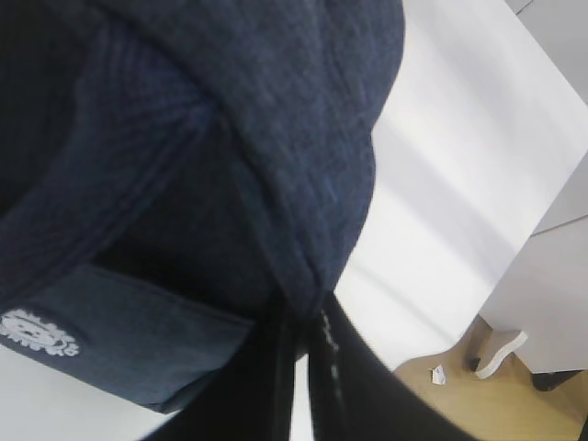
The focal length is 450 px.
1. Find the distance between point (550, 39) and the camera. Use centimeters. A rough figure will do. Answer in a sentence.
Relative to the camera, point (550, 39) sits at a depth of 71 centimeters.
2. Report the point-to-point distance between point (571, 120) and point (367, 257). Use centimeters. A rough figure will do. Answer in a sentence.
Measured point to point, point (571, 120) and point (367, 257) are 34 centimeters apart.
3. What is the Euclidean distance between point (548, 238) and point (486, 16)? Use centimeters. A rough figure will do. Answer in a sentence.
Point (548, 238) and point (486, 16) sit about 65 centimeters from each other.
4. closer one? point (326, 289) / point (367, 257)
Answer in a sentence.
In this photo, of point (326, 289) and point (367, 257), the one closer to the camera is point (326, 289).
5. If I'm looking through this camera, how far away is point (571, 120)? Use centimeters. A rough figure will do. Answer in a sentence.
The distance from the camera to point (571, 120) is 51 centimeters.
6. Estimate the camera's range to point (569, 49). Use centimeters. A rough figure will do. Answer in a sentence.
The range from the camera to point (569, 49) is 70 centimeters.
